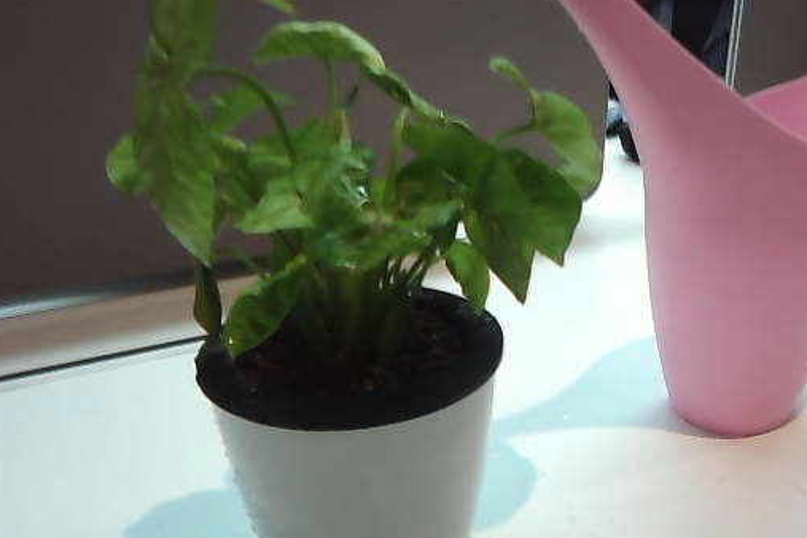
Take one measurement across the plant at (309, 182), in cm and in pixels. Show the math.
Actual size ≈ 14.2 cm
Opposite edges: (136, 110), (528, 274)
Apparent size = sqrt((528 - 136)^2 + (274 - 110)^2) = 425 px
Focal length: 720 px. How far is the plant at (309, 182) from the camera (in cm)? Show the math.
Depth = focal length * actual size / apparent size = 720 * 14.2 / 425 = 24.1 cm
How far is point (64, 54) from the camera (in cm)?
60.3
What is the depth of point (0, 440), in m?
0.48
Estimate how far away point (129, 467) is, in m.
0.45
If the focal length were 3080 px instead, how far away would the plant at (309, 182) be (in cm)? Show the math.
Depth = focal length * actual size / apparent size = 3080 * 14.2 / 425 = 102.9 cm
